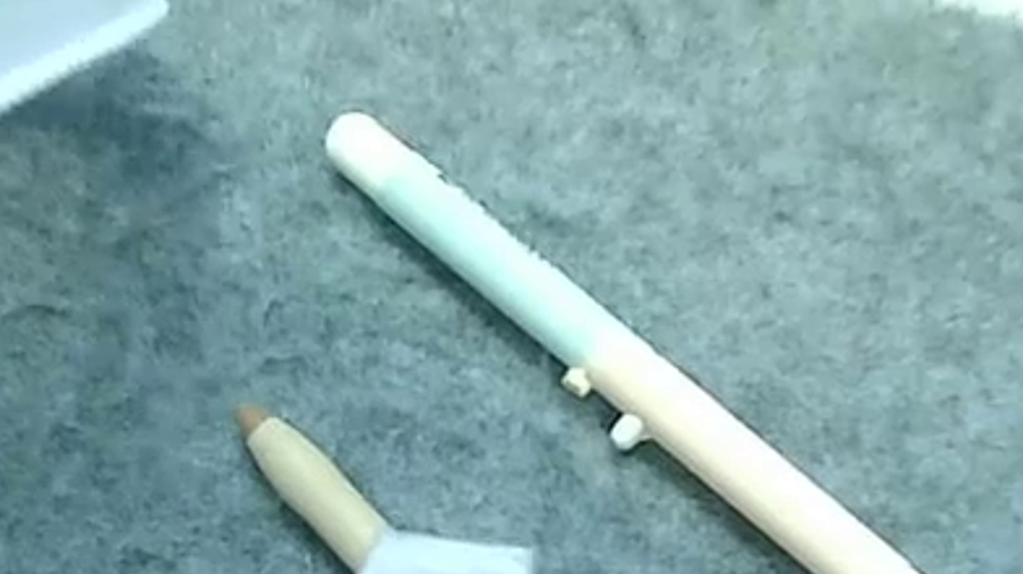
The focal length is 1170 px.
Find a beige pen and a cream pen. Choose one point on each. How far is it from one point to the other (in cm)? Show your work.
Beige pen: at (309, 483), depth ≈ 20.8 cm
Cream pen: at (606, 358), depth ≈ 20.5 cm
Gap across the image ≈ 5.7 cm
Depth gap = 20.8 - 20.5 = 0.3 cm
Distance = √(gap across the image² + depth gap²) = √(5.7² + 0.3²) = 5.7 cm
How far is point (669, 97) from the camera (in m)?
0.218
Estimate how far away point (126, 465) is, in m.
0.219
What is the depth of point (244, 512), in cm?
21.7
